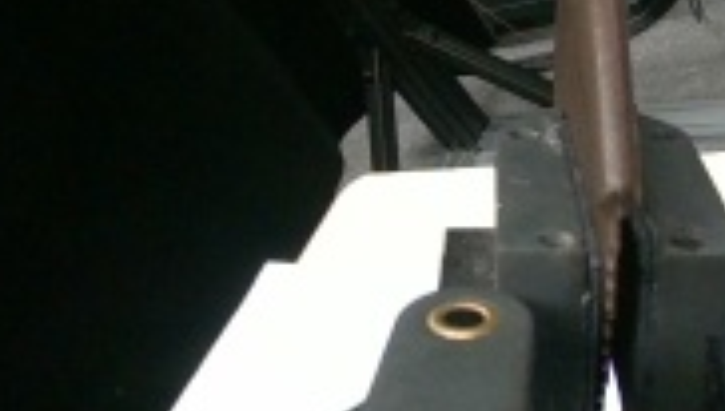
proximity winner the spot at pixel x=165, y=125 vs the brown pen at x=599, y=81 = The brown pen at x=599, y=81
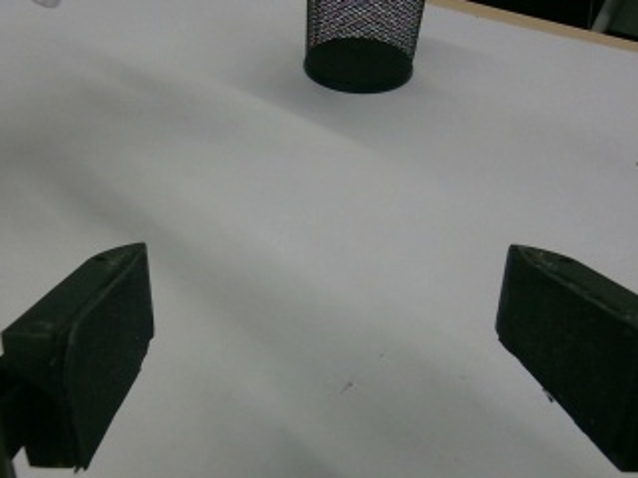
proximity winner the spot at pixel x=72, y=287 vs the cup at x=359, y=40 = The spot at pixel x=72, y=287
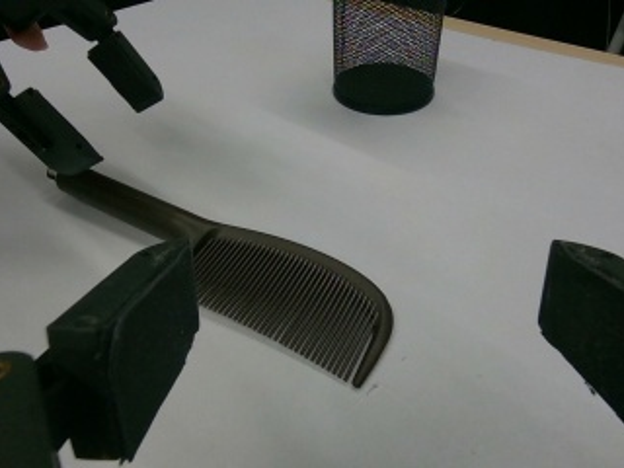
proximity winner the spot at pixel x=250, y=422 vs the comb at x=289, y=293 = The spot at pixel x=250, y=422
